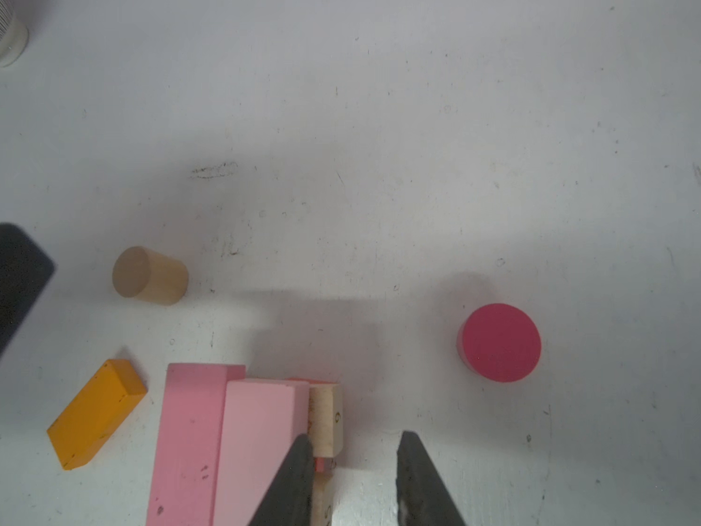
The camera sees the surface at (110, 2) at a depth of 31 centimeters.
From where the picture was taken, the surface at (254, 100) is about 23 centimeters away.
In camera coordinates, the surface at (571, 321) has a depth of 15 centimeters.
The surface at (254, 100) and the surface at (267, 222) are 9 centimeters apart.
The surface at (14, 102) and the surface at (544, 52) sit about 45 centimeters from each other.
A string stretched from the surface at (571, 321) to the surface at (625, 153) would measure 8 centimeters.
